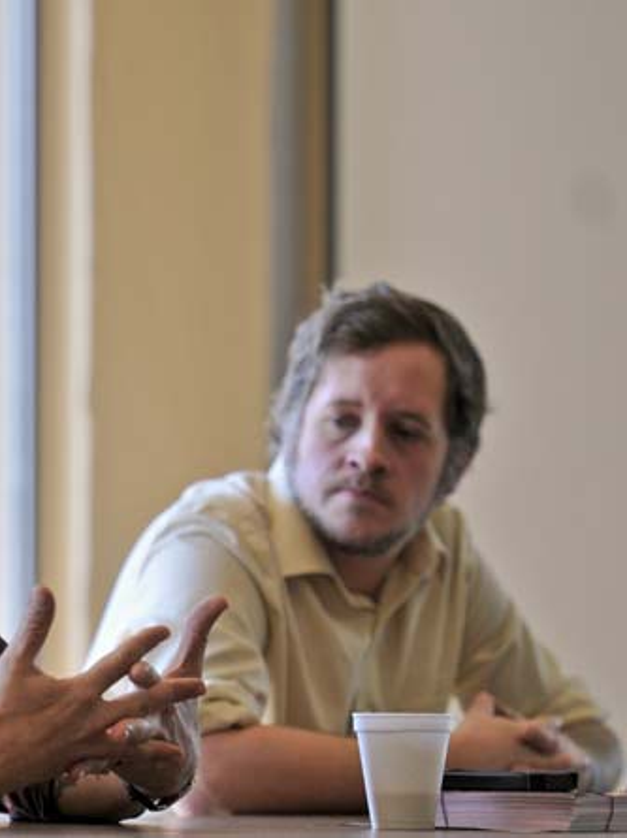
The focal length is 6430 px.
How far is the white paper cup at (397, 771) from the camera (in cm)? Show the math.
Edges: (403, 712), (403, 829)
True span ≈ 7.4 cm
Span in the image = 829 − 712 = 117 px
Depth = focal length × true span ÷ span in the image = 6430 × 7.4 ÷ 117 = 406.7 cm
